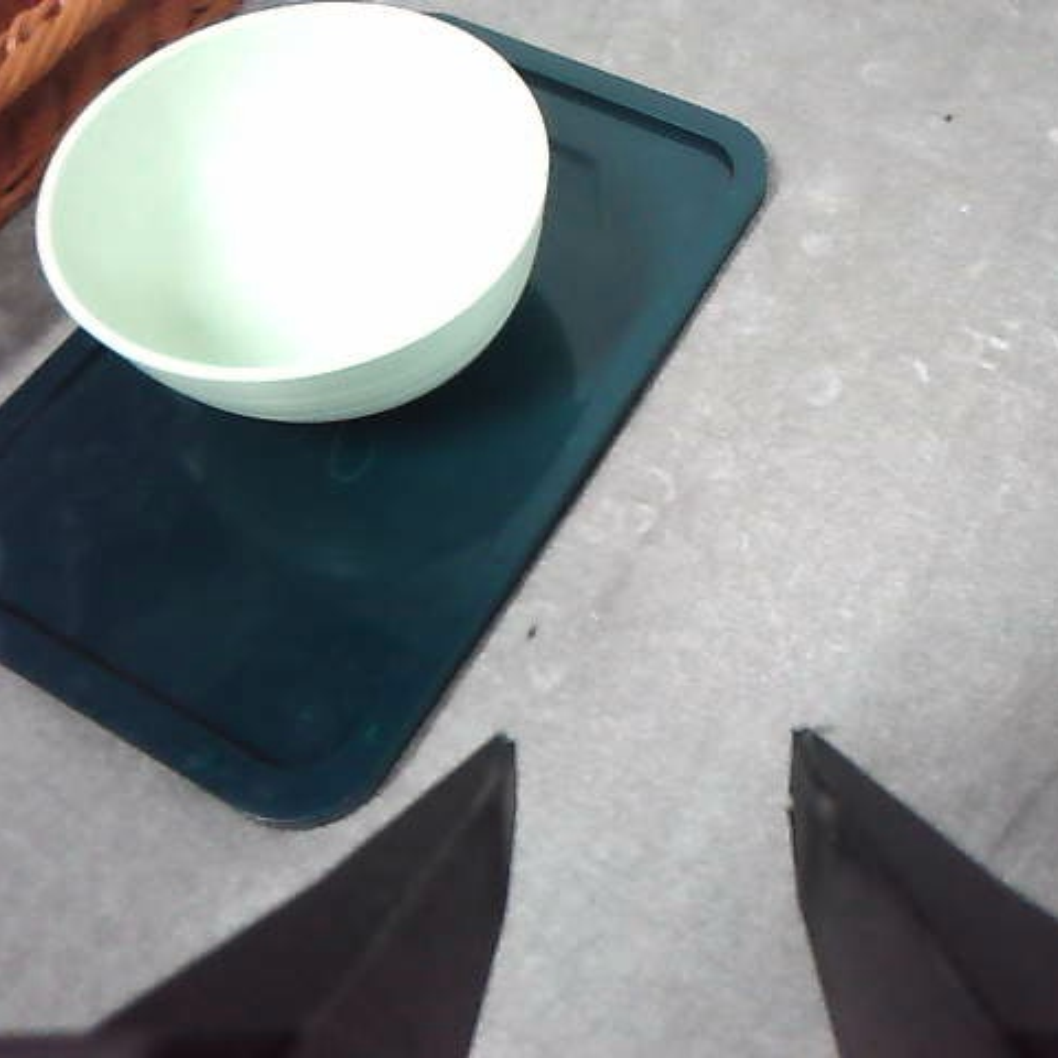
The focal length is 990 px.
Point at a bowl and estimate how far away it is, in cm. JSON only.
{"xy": [289, 214], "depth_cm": 31.4}
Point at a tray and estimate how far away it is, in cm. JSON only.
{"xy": [256, 596], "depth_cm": 27.3}
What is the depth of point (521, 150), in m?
0.278
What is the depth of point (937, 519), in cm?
28.7
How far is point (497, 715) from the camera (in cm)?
26.2
